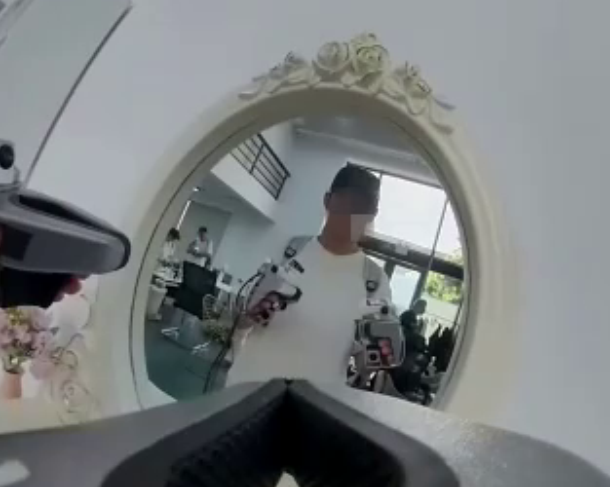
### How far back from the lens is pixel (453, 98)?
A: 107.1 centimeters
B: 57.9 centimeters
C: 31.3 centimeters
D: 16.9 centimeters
C: 31.3 centimeters

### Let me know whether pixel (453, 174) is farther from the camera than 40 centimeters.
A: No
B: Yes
A: No

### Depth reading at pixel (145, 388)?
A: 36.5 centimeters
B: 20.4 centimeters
A: 36.5 centimeters

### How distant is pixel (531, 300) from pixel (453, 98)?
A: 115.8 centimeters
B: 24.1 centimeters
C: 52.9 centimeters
B: 24.1 centimeters

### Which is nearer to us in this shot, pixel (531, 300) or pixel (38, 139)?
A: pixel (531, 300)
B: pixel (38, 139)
A: pixel (531, 300)

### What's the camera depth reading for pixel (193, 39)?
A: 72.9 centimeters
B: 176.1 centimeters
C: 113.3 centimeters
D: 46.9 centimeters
D: 46.9 centimeters

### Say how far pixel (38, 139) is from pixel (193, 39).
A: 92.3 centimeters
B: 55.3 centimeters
B: 55.3 centimeters

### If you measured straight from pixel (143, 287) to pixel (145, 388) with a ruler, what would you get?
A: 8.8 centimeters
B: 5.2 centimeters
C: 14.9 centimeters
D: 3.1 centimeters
C: 14.9 centimeters

